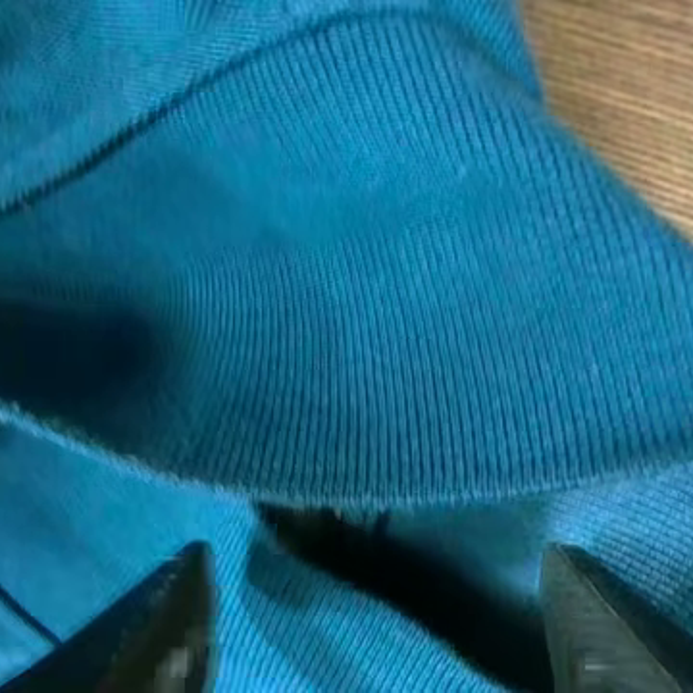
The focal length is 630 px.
To face the blue knit fabric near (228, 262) head-on, the arm should shift in its camera frame up.
Laterally, the blue knit fabric lies away from the gripper tips by 4.7 cm to the left.
In the gripper's forward direction, the gap from the tips to the blue knit fabric measures 9.5 cm.
